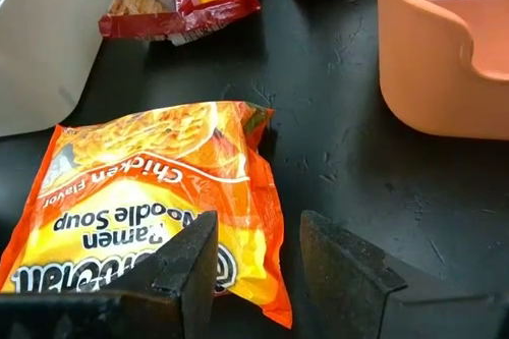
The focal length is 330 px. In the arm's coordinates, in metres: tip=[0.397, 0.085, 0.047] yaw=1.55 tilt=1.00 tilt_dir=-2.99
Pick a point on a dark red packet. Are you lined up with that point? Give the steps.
Dark red packet: at (180, 6)
Going straight down, the gripper lands at: (273, 253)
Offset right in the picture: about -0.048 m
Offset up in the picture: about 0.174 m
Picture right, in the arm's axes = (cos(yaw), sin(yaw)) = (cos(1.55), sin(1.55)) = (0.021, 1.000)
Picture up, in the arm's axes = (-sin(yaw), cos(yaw)) = (-1.000, 0.021)
Move = offset right * picture right + offset up * picture up = -0.048 * (0.021, 1.000) + 0.174 * (-1.000, 0.021) = (-0.175, -0.044) m
Target = tip + move = (0.397, 0.085) + (-0.175, -0.044) = (0.222, 0.041) m
Distance to move = sqrt((-0.175)^2 + (-0.044)^2) = 0.180 m
Lined up (within 0.02 m)? 0.180 >= 0.02, so no
